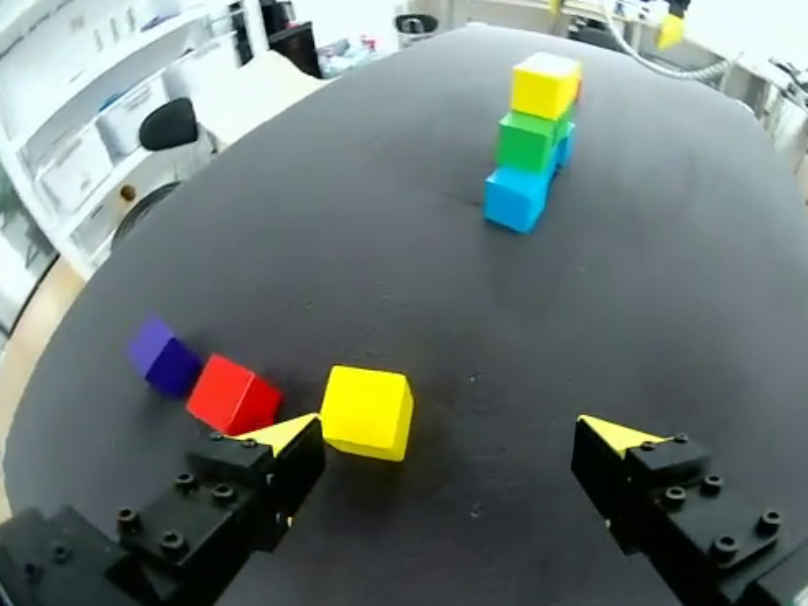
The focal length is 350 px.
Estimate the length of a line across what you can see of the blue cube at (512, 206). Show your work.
Actual size ≈ 3.6 cm
Endpoints: (508, 228), (520, 171)
Size in the image = √((520 − 508)² + (228 − 171)²) = 58 px
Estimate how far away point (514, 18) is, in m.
2.42
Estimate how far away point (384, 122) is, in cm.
31.7
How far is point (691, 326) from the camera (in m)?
0.17
